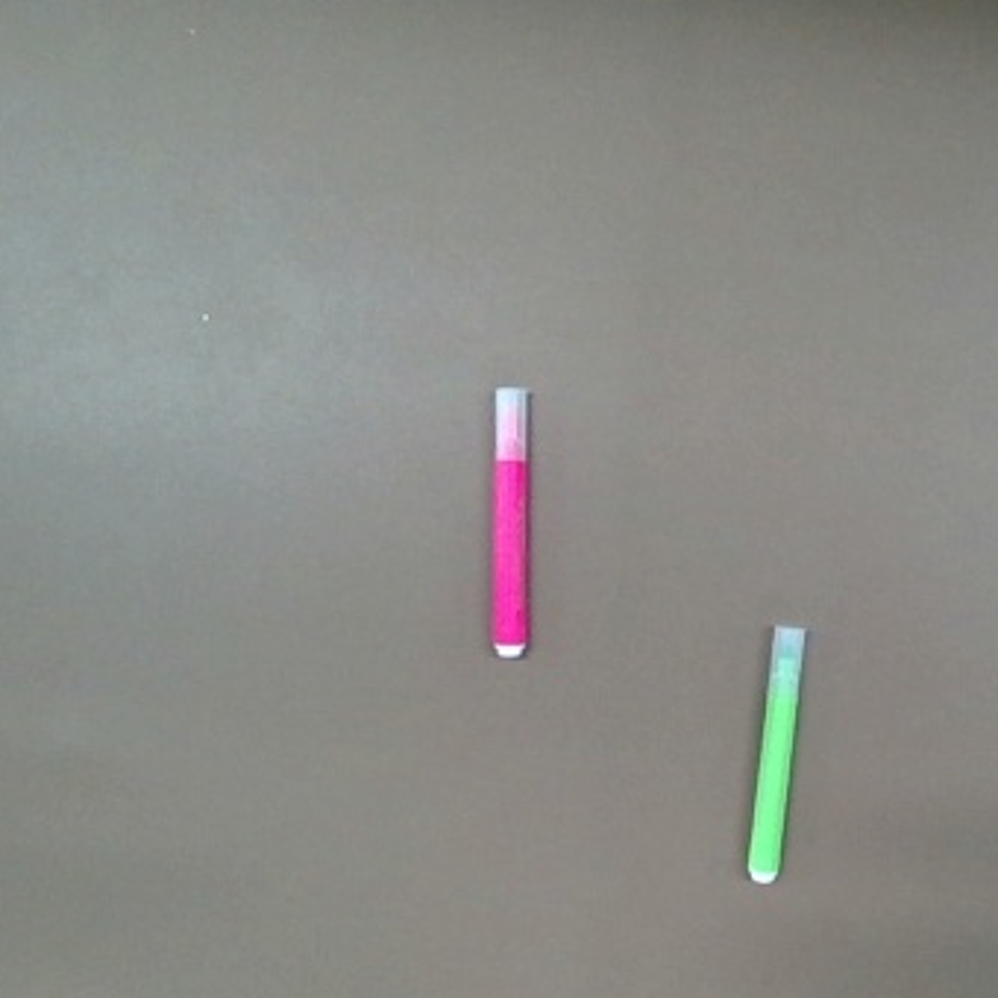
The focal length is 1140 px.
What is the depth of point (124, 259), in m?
0.56
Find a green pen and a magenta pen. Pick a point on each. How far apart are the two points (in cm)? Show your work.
Green pen: pixel (776, 752), depth ≈ 57.9 cm
Magenta pen: pixel (509, 521), depth ≈ 56.4 cm
Gap in the image plane ≈ 17.7 cm
Depth gap = 57.9 − 56.4 = 1.5 cm
Straight-line distance = √(gap in the image plane² + depth gap²) = √(17.7² + 1.5²) = 17.8 cm
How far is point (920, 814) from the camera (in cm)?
59.1
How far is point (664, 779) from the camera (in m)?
0.59
